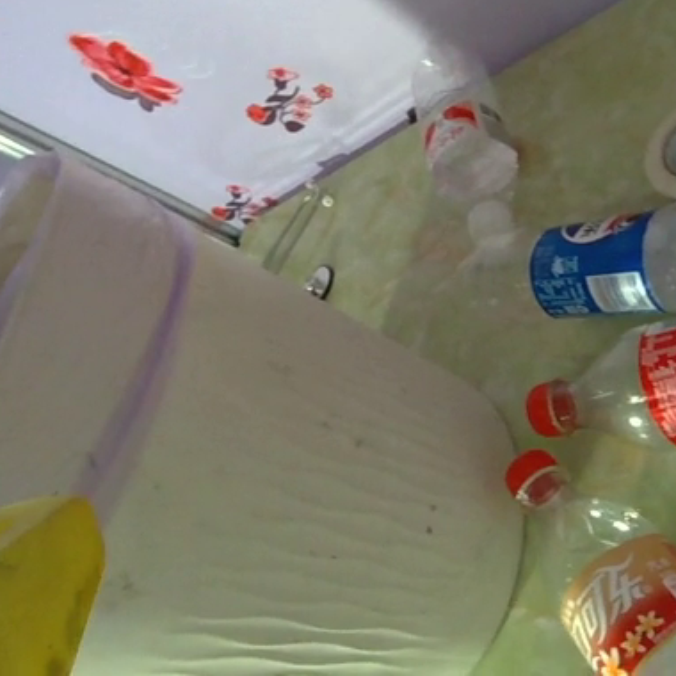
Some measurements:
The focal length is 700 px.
Should the operator aim the camera further right or left to frame the orange-label bottle at pixel (639, 612) in the middle?
(A) left
(B) right
B
Is the blue-label bottle at pixel (639, 265) less or more of a hazard to an arm working on the right side of the view than to one on the left?
(A) more
(B) less
A
